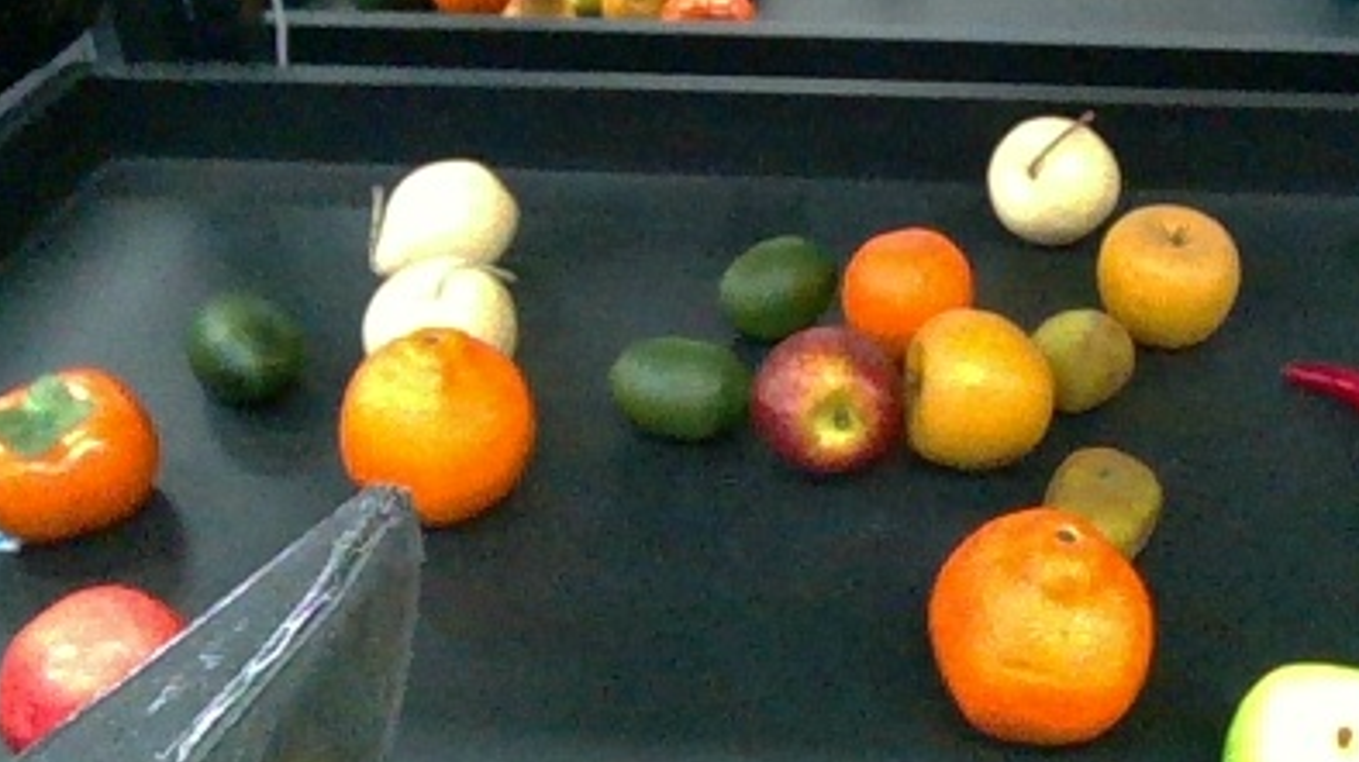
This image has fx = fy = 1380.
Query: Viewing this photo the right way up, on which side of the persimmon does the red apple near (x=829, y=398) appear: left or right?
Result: right
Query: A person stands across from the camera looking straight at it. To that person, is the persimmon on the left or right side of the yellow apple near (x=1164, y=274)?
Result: right
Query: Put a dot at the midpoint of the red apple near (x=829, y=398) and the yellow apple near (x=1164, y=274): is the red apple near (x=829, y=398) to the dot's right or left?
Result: left
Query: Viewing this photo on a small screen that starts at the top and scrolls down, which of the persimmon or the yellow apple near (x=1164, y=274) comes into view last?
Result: the persimmon
